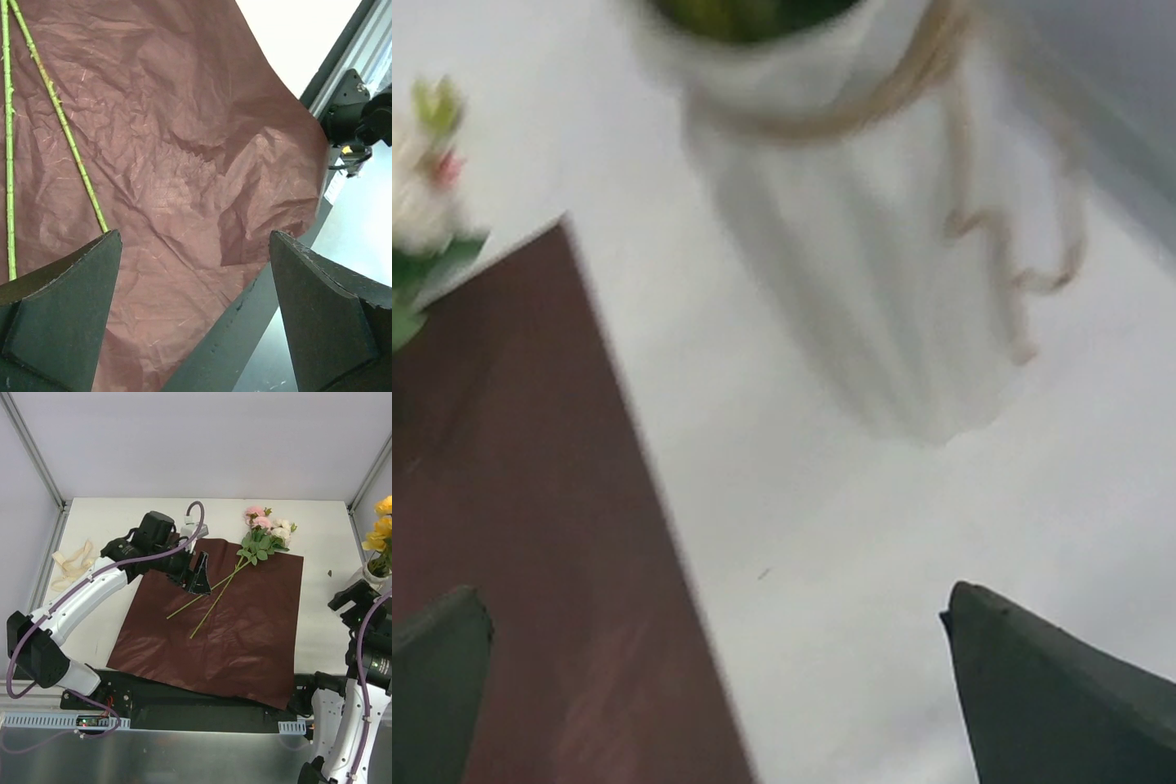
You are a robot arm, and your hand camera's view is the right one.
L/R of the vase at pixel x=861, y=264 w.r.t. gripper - right
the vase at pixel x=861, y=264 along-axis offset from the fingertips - 10.4 cm
